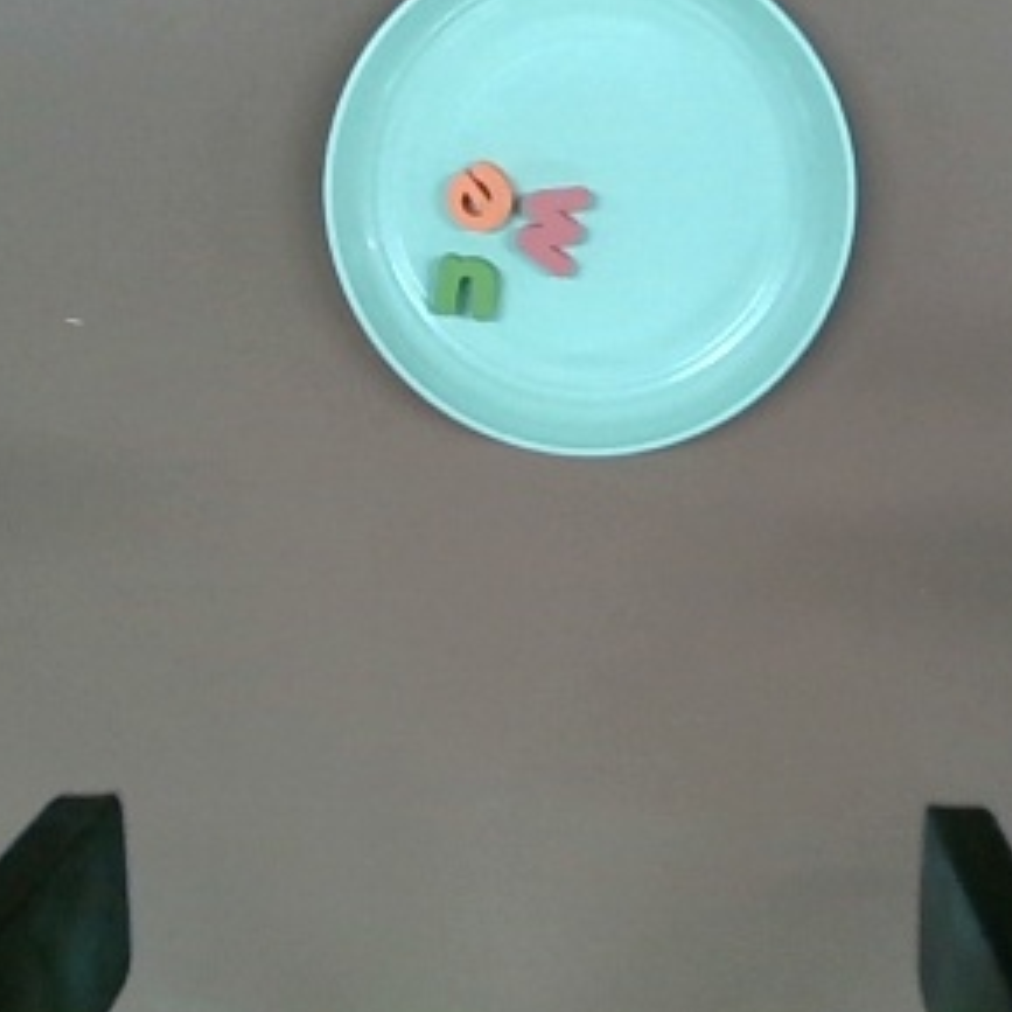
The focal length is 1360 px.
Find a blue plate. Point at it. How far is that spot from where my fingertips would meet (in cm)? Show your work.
Where the fingertips would meet: at (535, 835), depth ≈ 16.4 cm
Blue plate: at (583, 57), depth ≈ 51.2 cm
Forward = object depth - fingertip depth = 51.2 - 16.4 = 34.8 cm
Right of the fingertips ≈ -0.5 cm
Down from the fingertips ≈ -16.7 cm
Straight-line distance = sqrt(forward^2 + right^2 + down^2) = sqrt(34.8^2 + (-0.5)^2 + (-16.7)^2) = 38.6 cm
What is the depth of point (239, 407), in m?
0.55
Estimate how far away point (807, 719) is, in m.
0.58
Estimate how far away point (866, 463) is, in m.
0.56
